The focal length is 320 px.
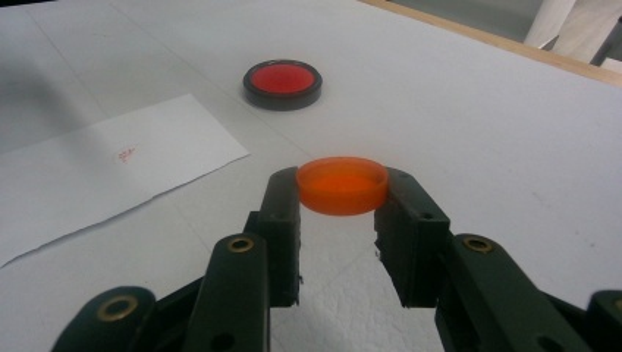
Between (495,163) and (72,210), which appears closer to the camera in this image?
(72,210)

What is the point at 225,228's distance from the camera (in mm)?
179

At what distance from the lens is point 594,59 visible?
1254mm

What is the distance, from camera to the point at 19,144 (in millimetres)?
225

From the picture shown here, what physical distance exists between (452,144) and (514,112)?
8.3 centimetres

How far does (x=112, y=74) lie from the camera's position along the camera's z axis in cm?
30.0

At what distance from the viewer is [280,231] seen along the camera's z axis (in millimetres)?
73

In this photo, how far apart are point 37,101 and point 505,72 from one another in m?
0.43

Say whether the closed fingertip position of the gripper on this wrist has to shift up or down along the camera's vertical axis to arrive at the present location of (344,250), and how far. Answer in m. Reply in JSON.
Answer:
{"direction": "down", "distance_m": 0.033}

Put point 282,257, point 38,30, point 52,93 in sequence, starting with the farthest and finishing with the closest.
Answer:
point 38,30 → point 52,93 → point 282,257

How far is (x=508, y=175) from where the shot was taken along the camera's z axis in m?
0.22

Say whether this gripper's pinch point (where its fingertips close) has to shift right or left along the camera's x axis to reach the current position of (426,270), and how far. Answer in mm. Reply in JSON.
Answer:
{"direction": "right", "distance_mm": 18}

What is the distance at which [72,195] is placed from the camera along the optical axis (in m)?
0.19

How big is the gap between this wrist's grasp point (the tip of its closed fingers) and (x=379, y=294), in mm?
70

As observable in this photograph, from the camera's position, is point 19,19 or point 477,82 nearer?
point 477,82

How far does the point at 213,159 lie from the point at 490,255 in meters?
0.19

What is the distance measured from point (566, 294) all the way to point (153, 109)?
298 millimetres

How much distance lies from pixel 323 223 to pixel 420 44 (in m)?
0.28

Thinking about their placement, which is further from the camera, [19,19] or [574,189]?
[19,19]

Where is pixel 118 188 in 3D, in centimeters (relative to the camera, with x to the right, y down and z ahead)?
(-12.0, 0.8, 19.8)

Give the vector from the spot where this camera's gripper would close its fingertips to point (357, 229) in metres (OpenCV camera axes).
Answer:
(0.018, 0.024, 0.068)

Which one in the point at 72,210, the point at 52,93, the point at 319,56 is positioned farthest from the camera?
the point at 319,56

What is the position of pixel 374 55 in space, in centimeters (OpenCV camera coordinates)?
(7.0, -13.1, 34.5)

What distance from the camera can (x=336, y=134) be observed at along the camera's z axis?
24.3 cm

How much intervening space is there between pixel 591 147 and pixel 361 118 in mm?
175

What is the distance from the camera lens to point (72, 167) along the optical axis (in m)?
0.21

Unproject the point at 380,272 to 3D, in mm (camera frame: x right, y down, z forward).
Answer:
(36, 49, 162)
